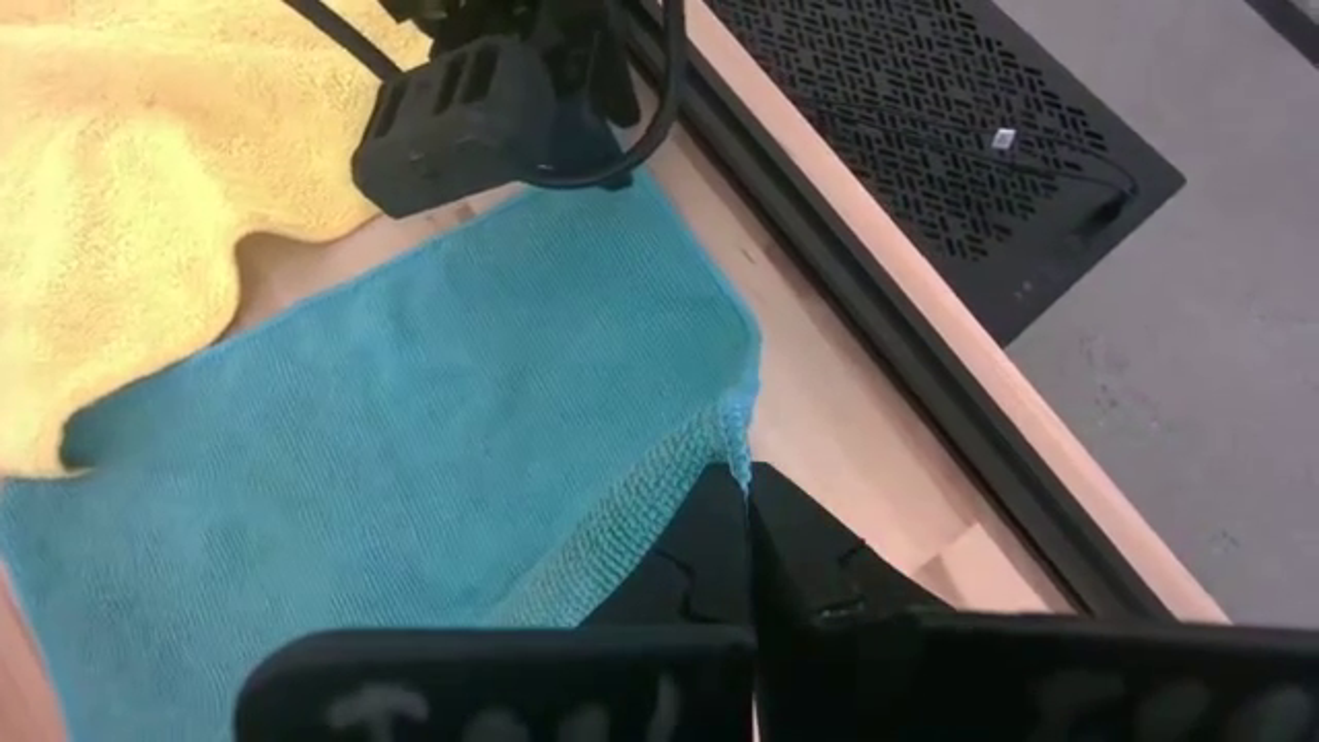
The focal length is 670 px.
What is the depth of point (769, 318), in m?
0.276
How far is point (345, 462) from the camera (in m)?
0.262
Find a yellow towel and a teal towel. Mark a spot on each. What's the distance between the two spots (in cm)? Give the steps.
Yellow towel: at (186, 104), depth ≈ 28.6 cm
Teal towel: at (415, 462), depth ≈ 26.2 cm
Difference in the image plane ≈ 18.7 cm
Depth difference = 28.6 - 26.2 = 2.4 cm
Total distance = √(difference in the image plane² + depth difference²) = √(18.7² + 2.4²) = 18.9 cm
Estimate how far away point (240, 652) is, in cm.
24.8
